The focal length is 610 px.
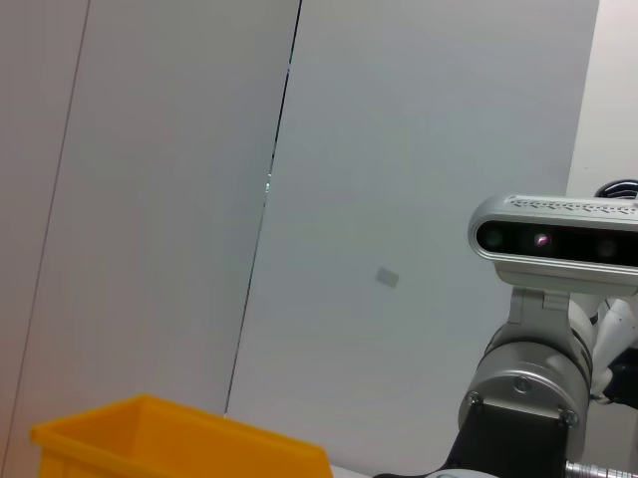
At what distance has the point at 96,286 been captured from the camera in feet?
1.865

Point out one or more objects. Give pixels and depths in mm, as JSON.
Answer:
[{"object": "trash can", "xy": [170, 439], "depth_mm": 546}]

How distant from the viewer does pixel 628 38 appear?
2.335m

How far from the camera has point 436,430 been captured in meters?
0.798

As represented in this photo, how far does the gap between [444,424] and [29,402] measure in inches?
19.91

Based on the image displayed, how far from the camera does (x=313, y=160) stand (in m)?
0.854

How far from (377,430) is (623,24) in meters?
2.170

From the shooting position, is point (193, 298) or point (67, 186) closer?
point (67, 186)

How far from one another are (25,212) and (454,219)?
52.3 centimetres

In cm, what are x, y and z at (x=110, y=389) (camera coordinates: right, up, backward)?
(-20.4, -15.0, -61.6)

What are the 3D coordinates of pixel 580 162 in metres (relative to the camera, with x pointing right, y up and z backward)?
(1.034, 0.303, -2.363)

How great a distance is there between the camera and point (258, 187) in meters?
0.850

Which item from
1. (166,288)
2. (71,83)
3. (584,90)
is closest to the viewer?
(71,83)

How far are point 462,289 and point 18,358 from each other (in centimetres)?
52.8

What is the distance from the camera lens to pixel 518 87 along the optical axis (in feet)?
2.585

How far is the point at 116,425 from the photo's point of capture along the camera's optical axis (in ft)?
1.717

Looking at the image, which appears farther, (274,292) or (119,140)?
(274,292)

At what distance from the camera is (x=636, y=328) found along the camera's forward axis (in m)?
1.734
